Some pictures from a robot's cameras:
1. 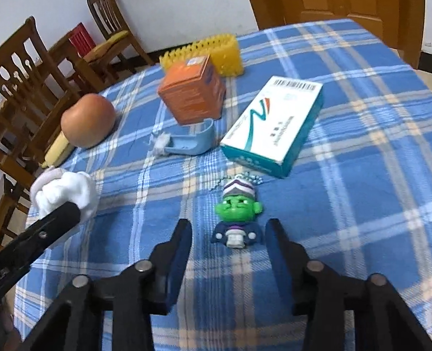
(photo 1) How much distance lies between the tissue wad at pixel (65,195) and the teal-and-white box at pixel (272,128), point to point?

15.9 centimeters

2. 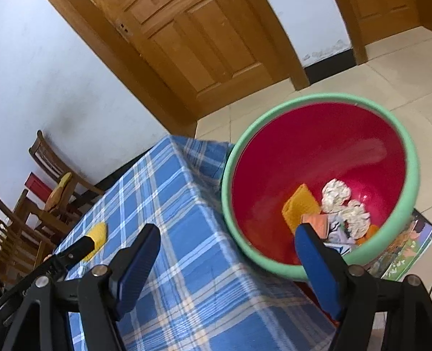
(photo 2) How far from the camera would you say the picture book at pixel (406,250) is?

28.2 centimeters

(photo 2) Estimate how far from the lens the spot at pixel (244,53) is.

127.3 centimeters

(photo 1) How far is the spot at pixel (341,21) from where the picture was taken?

23.9 centimeters

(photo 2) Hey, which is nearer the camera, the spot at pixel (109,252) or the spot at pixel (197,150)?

the spot at pixel (109,252)

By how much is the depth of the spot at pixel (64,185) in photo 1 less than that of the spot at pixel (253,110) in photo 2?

122.5 centimeters

